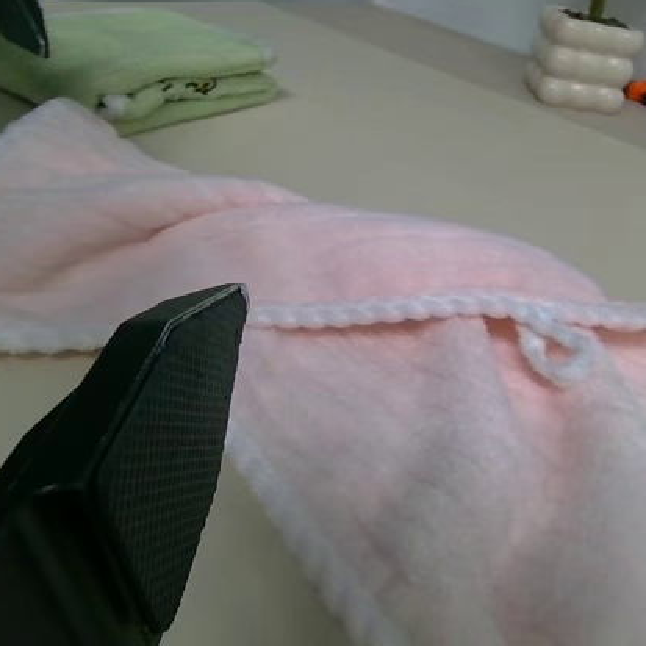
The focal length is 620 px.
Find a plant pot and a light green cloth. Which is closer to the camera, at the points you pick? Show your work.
Plant pot: at (581, 68), depth ≈ 58.7 cm
Light green cloth: at (152, 68), depth ≈ 37.2 cm
Comparison: 37.2 < 58.7
Closer to the camera: light green cloth
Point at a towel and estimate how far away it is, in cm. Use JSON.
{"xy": [476, 441], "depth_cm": 19.8}
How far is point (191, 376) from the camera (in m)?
0.08
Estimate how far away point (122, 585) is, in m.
0.06
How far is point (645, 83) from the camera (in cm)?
68.0
